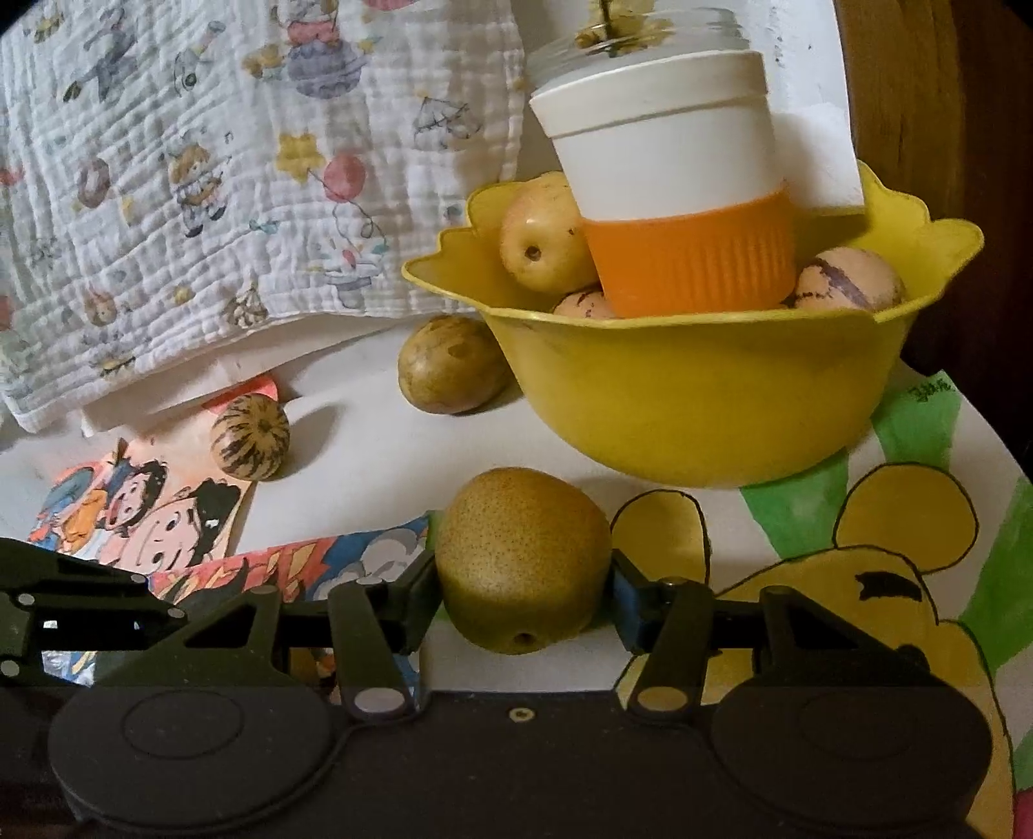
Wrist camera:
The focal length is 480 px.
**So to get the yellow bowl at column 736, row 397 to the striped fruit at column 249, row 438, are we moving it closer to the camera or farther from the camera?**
farther

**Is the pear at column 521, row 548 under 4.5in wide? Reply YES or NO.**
YES

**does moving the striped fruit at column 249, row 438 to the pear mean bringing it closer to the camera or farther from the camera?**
closer

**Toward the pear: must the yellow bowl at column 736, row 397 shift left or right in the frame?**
left

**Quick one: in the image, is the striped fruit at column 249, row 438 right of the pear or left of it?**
left

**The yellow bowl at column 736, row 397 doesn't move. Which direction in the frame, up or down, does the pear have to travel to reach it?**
up

